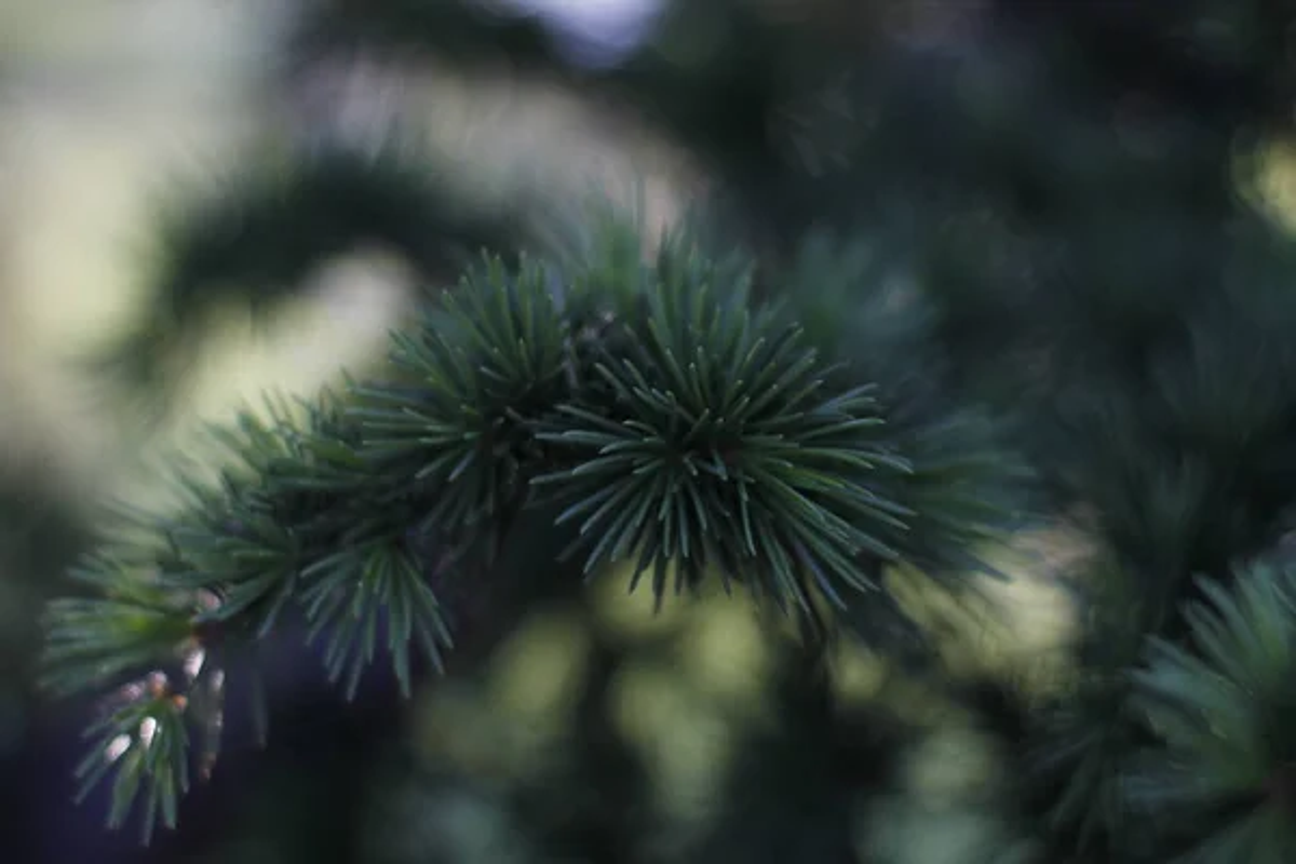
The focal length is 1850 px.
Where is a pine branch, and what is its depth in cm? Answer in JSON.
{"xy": [510, 441], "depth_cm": 28.2}
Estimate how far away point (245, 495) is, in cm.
28.9
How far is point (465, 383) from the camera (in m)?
0.281
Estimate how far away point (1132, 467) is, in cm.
34.1
